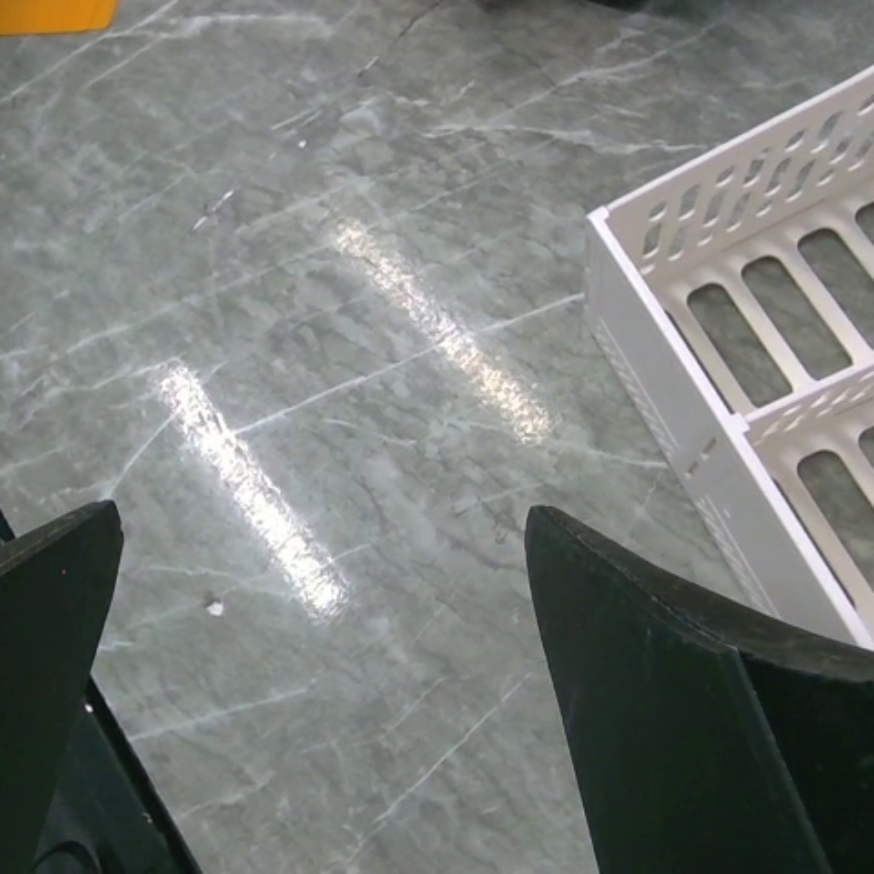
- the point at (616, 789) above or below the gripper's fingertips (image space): below
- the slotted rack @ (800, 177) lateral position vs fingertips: 18 centimeters to the right
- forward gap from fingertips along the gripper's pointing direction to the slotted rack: 16 centimeters
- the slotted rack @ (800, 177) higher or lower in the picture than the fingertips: higher
